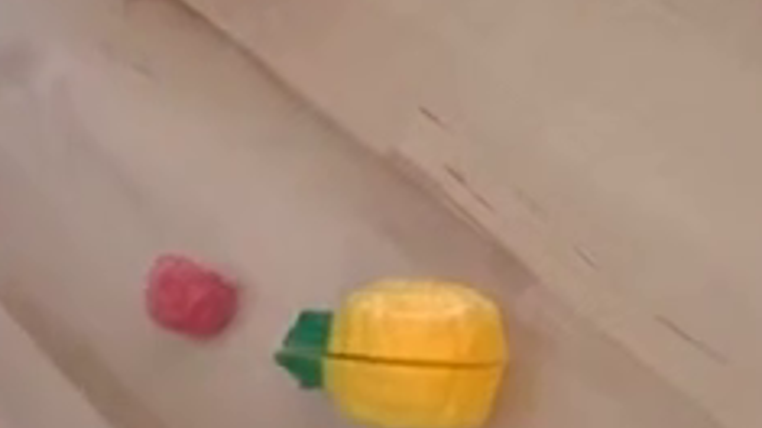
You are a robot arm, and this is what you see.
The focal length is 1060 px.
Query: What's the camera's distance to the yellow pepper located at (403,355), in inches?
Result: 11.9 inches
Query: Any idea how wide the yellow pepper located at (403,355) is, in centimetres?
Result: 4.4 centimetres
